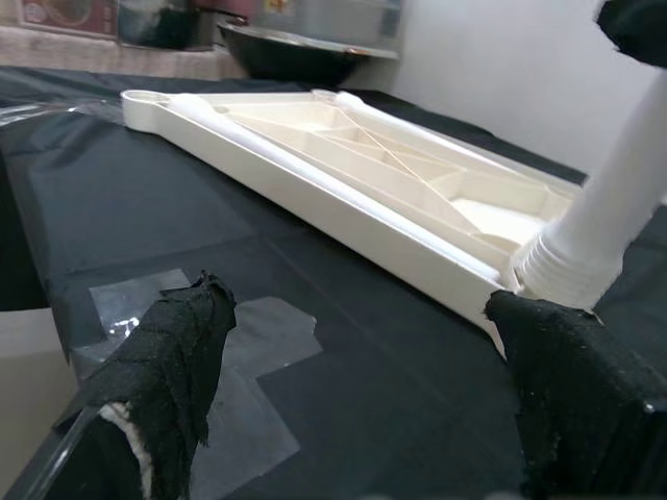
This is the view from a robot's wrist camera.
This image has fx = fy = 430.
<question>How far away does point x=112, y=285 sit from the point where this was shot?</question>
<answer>About 24.8 centimetres</answer>
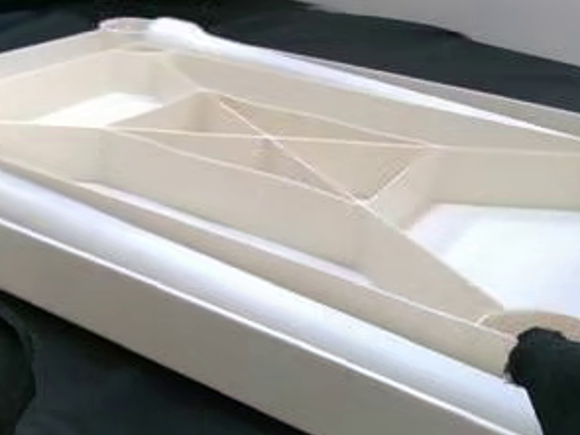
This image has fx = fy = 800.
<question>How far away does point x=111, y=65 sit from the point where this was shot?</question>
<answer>About 57.3 centimetres</answer>
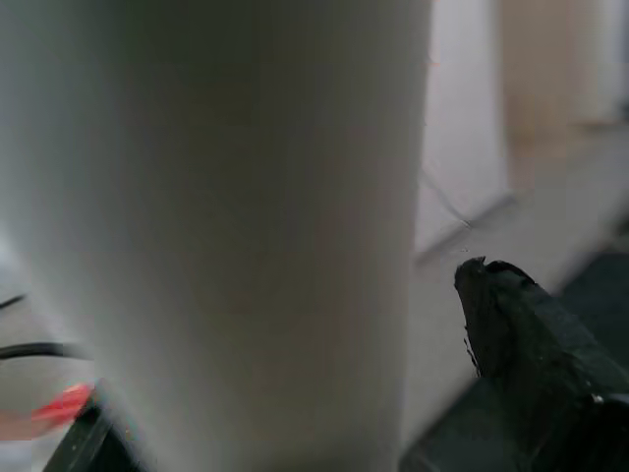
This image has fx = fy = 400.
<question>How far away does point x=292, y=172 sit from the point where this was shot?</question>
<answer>About 9.7 centimetres</answer>
